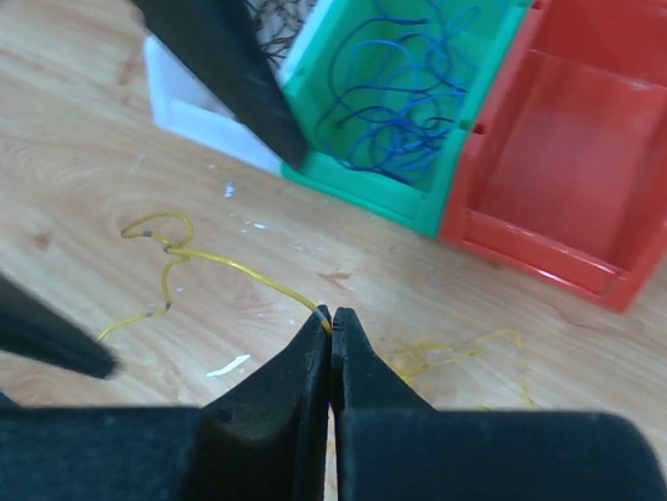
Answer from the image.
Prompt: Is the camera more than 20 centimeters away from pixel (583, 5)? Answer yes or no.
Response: yes

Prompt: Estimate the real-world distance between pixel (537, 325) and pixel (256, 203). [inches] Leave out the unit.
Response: 8.8

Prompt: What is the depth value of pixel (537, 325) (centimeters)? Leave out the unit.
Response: 33.5

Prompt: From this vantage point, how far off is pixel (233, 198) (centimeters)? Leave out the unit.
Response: 41.8

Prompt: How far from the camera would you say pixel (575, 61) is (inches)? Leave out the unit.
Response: 14.6

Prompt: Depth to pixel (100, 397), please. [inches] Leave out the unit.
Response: 15.8

